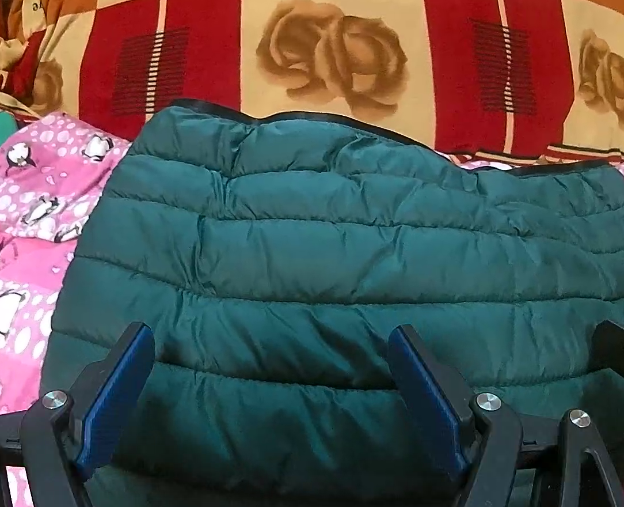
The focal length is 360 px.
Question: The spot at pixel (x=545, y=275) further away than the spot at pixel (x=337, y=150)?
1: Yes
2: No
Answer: 2

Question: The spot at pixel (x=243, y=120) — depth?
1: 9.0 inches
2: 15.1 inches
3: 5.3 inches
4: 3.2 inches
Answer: 1

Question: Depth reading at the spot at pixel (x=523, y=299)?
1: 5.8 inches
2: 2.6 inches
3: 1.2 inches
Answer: 1

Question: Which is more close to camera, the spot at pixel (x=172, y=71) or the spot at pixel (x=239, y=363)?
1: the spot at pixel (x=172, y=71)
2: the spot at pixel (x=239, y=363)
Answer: 2

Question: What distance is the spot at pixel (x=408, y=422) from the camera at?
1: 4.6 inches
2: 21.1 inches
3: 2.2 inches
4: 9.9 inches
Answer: 1

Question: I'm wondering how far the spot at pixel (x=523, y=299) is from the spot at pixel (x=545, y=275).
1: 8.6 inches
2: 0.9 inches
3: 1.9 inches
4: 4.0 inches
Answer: 2

